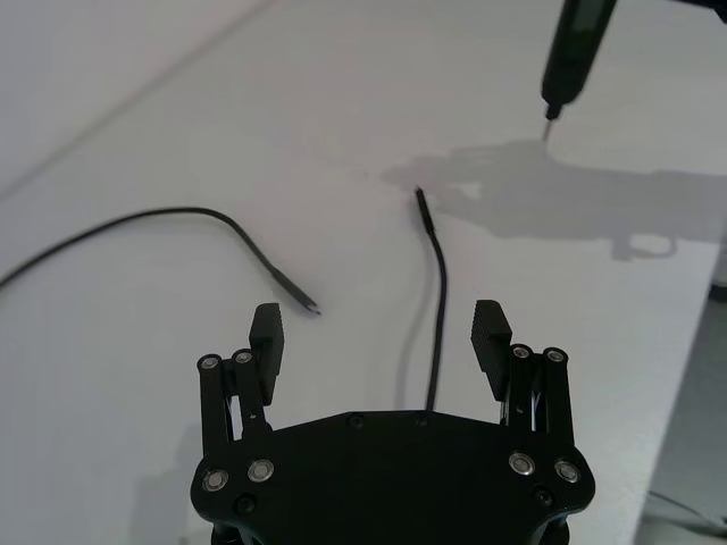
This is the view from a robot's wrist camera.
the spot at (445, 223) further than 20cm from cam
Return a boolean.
True
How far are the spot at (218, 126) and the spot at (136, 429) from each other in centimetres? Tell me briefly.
Somewhere around 27.6cm.
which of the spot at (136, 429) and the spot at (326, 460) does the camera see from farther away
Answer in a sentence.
The farther one is the spot at (136, 429).
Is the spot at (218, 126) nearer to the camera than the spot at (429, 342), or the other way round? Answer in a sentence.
The spot at (429, 342) is in front.
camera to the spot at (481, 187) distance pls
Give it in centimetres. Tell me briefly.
Around 35.2cm.
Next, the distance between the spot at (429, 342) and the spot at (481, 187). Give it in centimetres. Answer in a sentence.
They're about 14.8cm apart.
